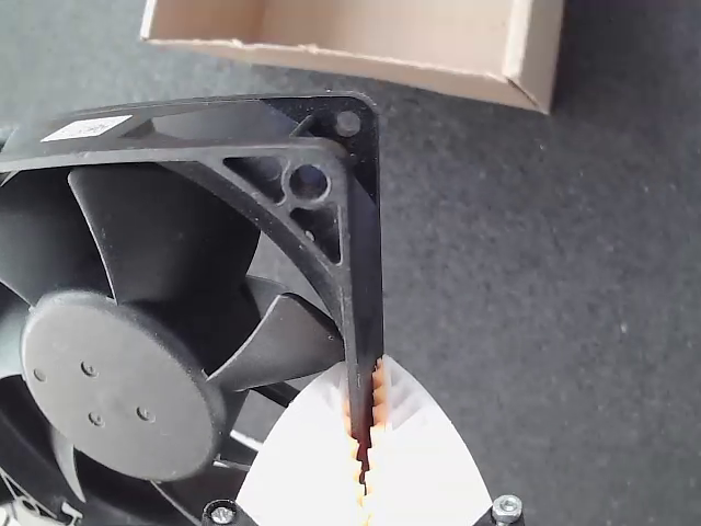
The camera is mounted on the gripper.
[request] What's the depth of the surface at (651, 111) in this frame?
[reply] 24.2 centimeters
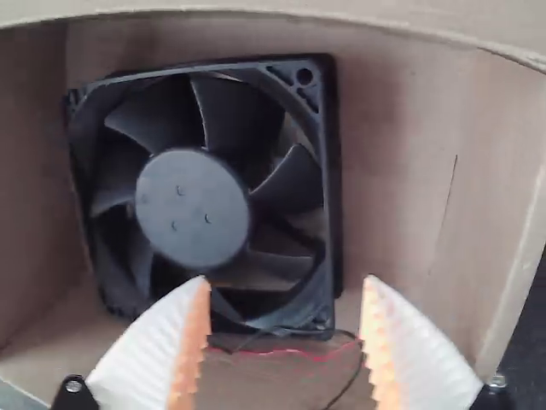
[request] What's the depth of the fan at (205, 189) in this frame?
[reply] 15.2 centimeters
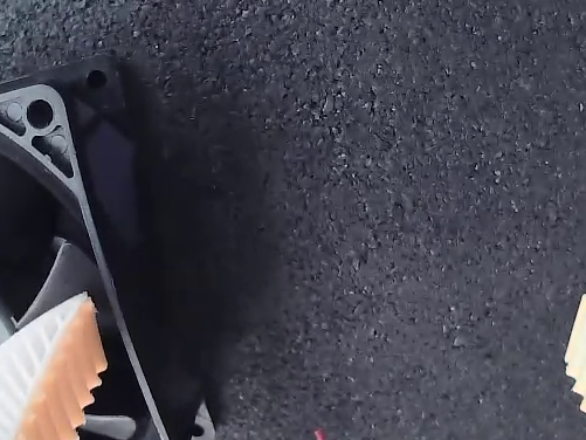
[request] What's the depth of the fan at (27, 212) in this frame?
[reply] 10.8 centimeters
